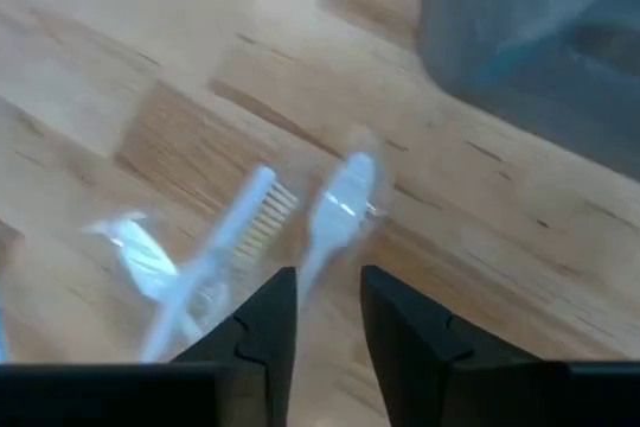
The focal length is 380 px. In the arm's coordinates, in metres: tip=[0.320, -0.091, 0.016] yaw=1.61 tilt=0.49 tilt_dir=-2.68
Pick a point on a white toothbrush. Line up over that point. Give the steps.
White toothbrush: at (332, 220)
Where the gripper would land: (344, 271)
Offset right in the image ~ -0.004 m
Offset up in the image ~ 0.018 m
Image right, in the arm's axes = (cos(yaw), sin(yaw)) = (cos(1.61), sin(1.61)) = (-0.039, 0.999)
Image up, in the arm's axes = (-sin(yaw), cos(yaw)) = (-0.999, -0.039)
Move = offset right * image right + offset up * image up = -0.004 * (-0.039, 0.999) + 0.018 * (-0.999, -0.039) = (-0.018, -0.005) m
Goal = tip + move = (0.320, -0.091) + (-0.018, -0.005) = (0.302, -0.096) m
Distance to move = sqrt((-0.018)**2 + (-0.005)**2) = 0.019 m
Lined up before the move (within 0.02 m)? 0.019 < 0.02, so yes
